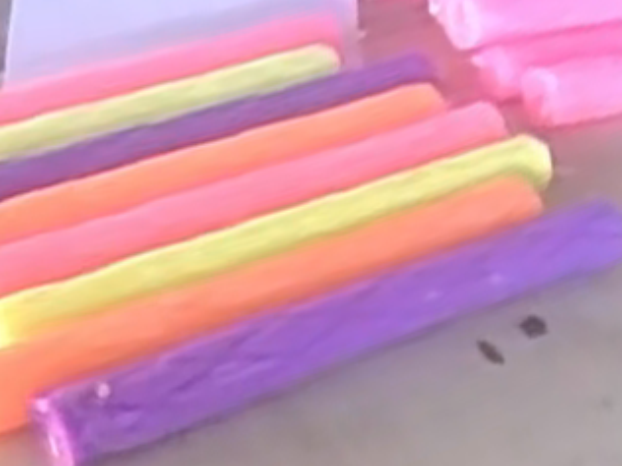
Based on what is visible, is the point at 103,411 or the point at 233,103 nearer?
the point at 103,411

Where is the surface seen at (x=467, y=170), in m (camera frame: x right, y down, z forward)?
(0.051, -0.020, 0.497)

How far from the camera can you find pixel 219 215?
18.46 inches

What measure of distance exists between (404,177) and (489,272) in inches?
1.96

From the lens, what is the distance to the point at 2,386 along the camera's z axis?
1.315 ft

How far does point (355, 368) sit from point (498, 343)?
0.158 feet

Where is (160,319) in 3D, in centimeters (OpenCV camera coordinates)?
(-4.2, 2.4, 42.1)

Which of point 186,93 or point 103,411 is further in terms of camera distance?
point 186,93

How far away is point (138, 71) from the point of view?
0.535 meters

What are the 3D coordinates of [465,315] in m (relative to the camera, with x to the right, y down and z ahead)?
(0.046, 0.025, 0.453)

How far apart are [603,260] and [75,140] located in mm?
174

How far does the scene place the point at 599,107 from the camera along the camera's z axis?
0.552 metres

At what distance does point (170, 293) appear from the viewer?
1.407 feet

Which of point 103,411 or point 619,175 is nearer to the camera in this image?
point 103,411

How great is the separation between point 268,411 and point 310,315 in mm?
30

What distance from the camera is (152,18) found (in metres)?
0.585

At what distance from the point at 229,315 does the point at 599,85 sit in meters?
0.191

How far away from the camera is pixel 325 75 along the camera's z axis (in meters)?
0.546

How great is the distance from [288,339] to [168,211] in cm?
6.9

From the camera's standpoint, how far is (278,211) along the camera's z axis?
471 millimetres

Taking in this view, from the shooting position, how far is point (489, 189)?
0.482 meters
